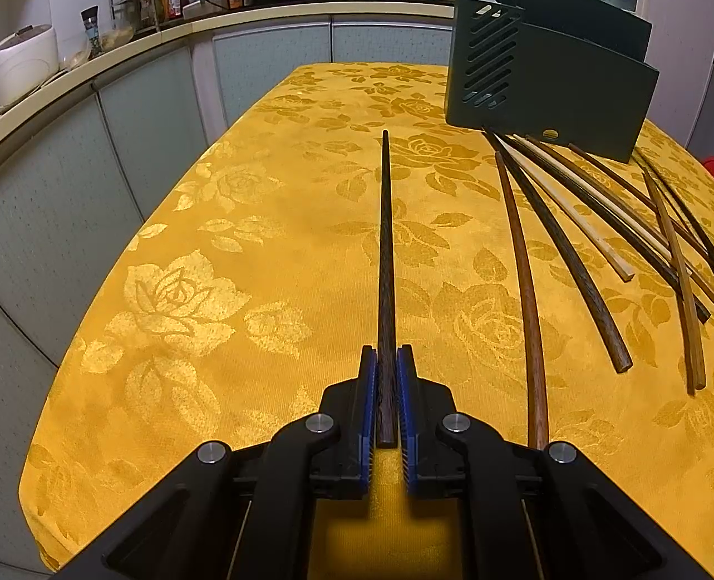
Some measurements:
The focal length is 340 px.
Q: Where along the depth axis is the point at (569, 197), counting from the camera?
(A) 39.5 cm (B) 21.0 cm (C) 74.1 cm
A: B
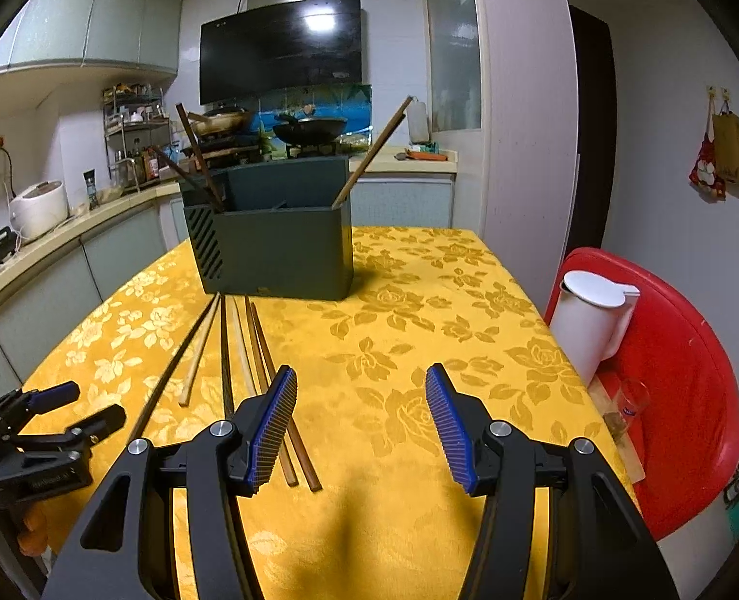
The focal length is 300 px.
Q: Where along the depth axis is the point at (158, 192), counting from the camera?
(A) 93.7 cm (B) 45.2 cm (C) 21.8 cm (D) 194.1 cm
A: A
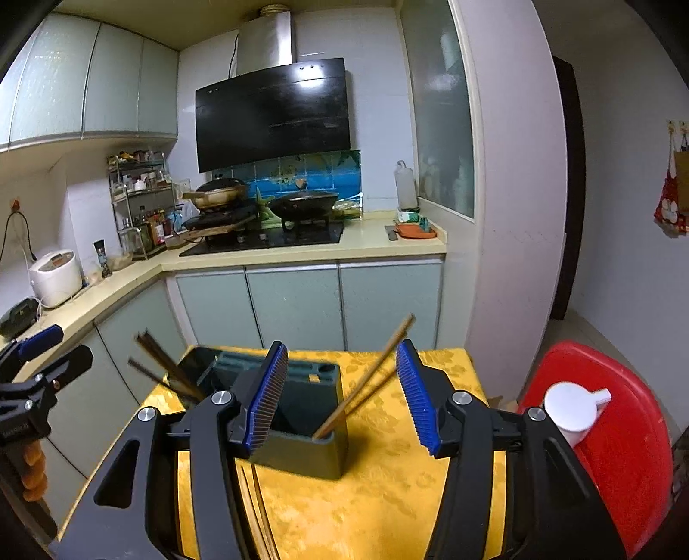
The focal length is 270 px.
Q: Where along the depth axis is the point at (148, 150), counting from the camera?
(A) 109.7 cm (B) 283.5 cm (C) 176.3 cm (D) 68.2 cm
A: A
